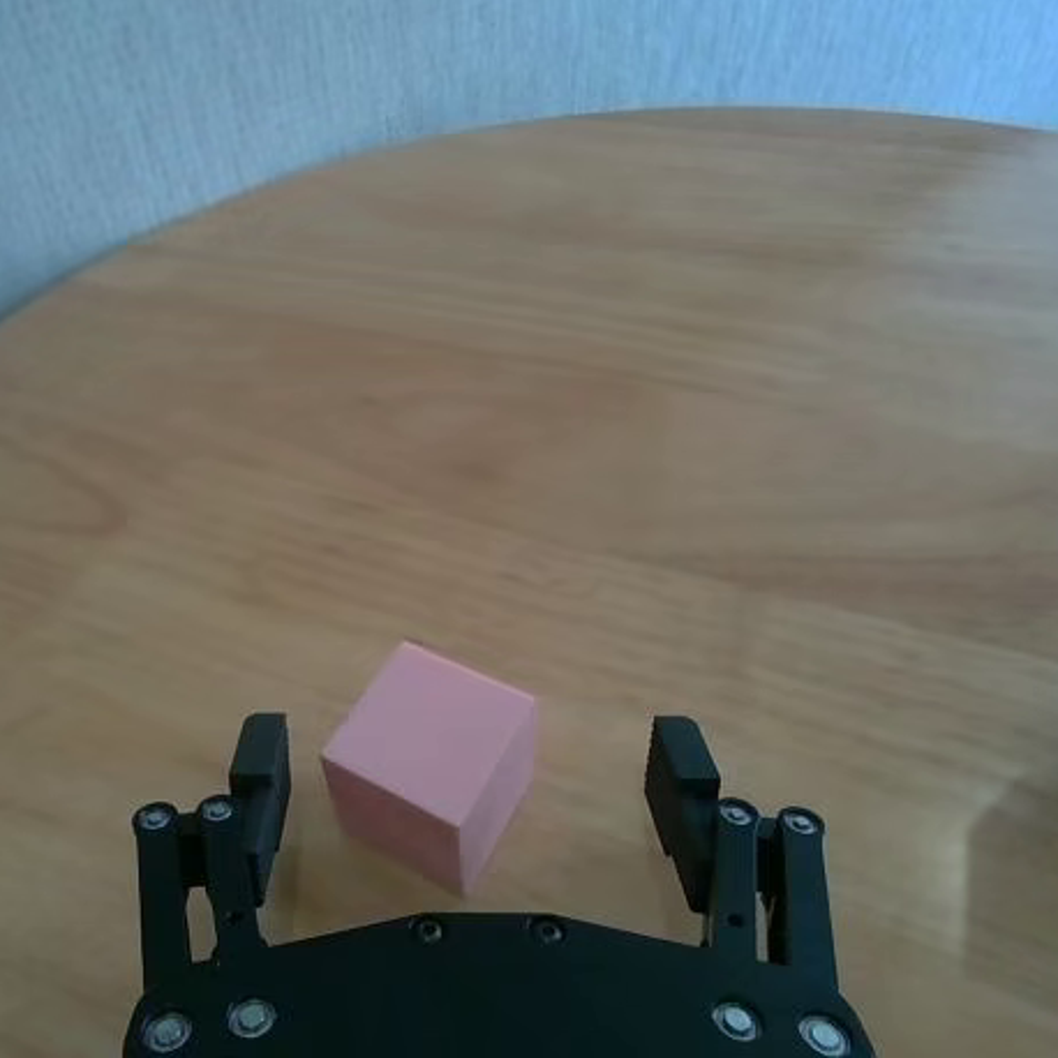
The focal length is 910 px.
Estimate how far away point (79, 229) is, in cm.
36.6
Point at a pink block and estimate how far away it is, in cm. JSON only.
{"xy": [430, 756], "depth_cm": 16.4}
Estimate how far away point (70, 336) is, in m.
0.33
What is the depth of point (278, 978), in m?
0.10
